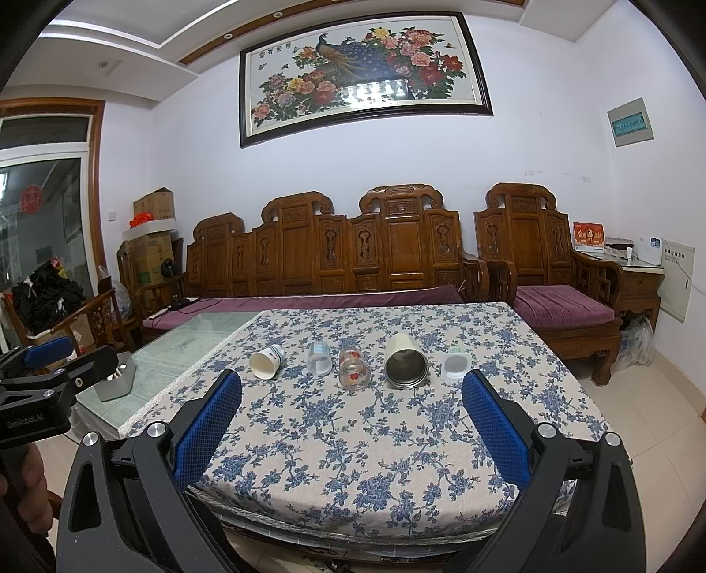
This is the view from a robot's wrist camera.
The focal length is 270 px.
Please report the distance between the lens and the spot at (397, 346). Use meters. Use a full sentence.
Answer:
The spot at (397, 346) is at a depth of 0.548 m.
Estimate the depth separation of the spot at (452, 390) relative to the spot at (384, 522). Use meters. Use a full sentence.
Answer:
The spot at (452, 390) is farther from the camera than the spot at (384, 522) by 0.236 m.
The spot at (577, 241) is how far from the camera in meters? Use a full sentence.
Answer:
The spot at (577, 241) appears at a camera distance of 1.323 m.
the spot at (190, 345) or the spot at (213, 160) nearer to camera
Use a full sentence.
Answer:
The spot at (190, 345) and the spot at (213, 160) differ in depth, and the closer of them is the spot at (190, 345).
Range to the spot at (149, 123) in meters? Use a full sentence.
Answer:
From the viewpoint of this photo, the spot at (149, 123) is 1.848 m away.
Please compute the straight-line distance between the spot at (190, 345) and the spot at (577, 241). Use meters. Use a full sentence.
Answer:
The segment joining the spot at (190, 345) and the spot at (577, 241) has a length of 2.213 m.
The spot at (149, 123) is how far from the spot at (384, 522) in meters? Use a full sentence.
Answer:
A straight line from the spot at (384, 522) to the spot at (149, 123) would be 3.481 m long.
